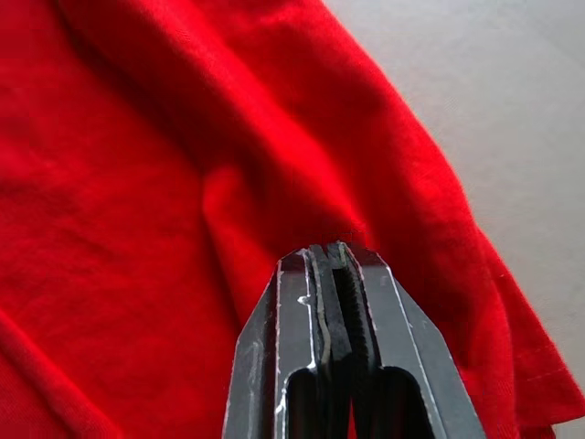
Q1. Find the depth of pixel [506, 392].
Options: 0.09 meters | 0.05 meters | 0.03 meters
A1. 0.09 meters

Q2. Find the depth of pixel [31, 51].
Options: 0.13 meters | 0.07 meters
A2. 0.13 meters

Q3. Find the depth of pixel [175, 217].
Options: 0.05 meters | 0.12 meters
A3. 0.12 meters

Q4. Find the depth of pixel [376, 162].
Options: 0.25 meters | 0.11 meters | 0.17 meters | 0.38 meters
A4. 0.11 meters

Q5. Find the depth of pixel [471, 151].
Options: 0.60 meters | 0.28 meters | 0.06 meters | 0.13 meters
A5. 0.13 meters

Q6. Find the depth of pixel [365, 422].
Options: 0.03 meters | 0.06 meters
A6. 0.06 meters

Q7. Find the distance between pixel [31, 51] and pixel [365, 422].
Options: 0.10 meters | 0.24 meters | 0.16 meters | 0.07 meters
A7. 0.16 meters

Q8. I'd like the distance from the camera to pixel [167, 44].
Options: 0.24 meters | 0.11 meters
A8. 0.11 meters

